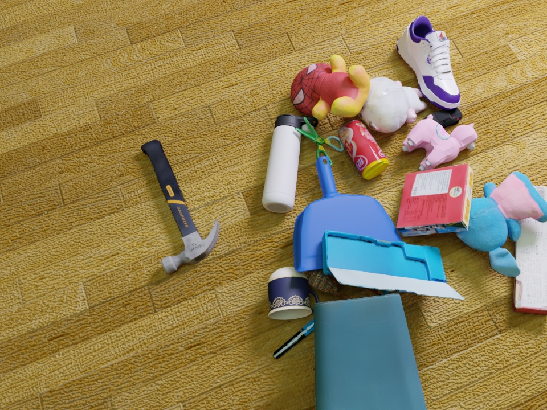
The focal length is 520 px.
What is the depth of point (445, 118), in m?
1.194
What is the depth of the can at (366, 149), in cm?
116.7
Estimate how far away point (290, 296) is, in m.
1.003
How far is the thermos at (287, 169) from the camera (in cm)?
116.3
